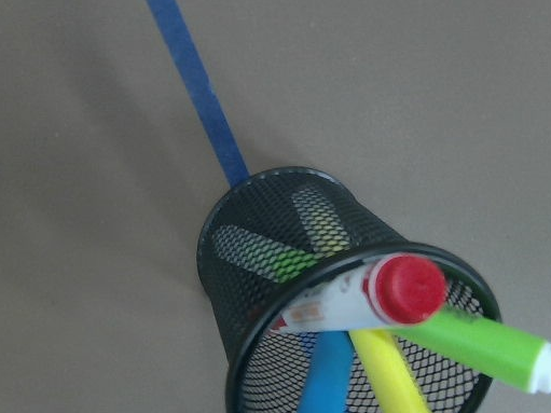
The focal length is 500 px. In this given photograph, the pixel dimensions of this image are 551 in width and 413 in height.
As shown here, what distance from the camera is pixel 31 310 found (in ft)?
0.695

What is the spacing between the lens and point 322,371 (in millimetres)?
138

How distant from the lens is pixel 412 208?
0.805 feet

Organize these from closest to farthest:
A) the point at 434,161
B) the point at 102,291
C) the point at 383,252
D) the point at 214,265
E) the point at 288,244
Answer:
1. the point at 383,252
2. the point at 288,244
3. the point at 214,265
4. the point at 102,291
5. the point at 434,161

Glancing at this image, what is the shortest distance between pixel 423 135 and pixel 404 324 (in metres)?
0.140

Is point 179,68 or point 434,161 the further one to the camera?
point 434,161

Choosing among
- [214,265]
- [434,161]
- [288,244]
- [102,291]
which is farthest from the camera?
[434,161]

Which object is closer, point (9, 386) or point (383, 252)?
point (383, 252)

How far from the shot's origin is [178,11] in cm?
18.8

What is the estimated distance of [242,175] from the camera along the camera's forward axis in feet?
0.710

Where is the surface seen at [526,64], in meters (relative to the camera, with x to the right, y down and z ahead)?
(0.116, -0.066, 0.235)

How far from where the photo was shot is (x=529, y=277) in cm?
28.3

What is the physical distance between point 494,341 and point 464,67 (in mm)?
140

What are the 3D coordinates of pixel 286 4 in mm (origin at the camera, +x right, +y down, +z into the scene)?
(4, -78, 198)

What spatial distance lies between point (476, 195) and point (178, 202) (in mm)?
148

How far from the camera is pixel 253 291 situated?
151mm

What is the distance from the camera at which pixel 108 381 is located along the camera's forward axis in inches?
9.20

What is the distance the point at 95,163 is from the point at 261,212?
0.070 metres

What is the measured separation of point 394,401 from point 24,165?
157 millimetres

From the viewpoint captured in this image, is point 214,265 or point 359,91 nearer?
point 214,265

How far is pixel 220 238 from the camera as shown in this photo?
0.650 ft

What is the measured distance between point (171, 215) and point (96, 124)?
0.156 feet

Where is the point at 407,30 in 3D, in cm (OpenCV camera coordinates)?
(5.5, -7.4, 21.4)
